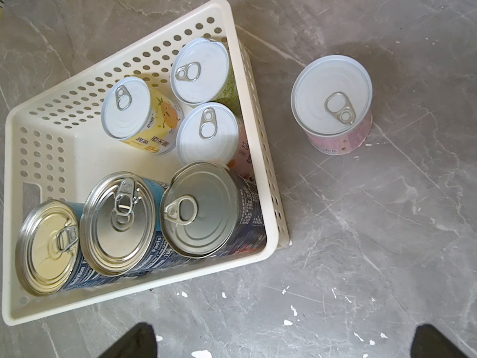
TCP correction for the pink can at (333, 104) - right 2.1 inches / up 1.3 inches
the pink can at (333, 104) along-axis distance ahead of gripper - 7.7 inches
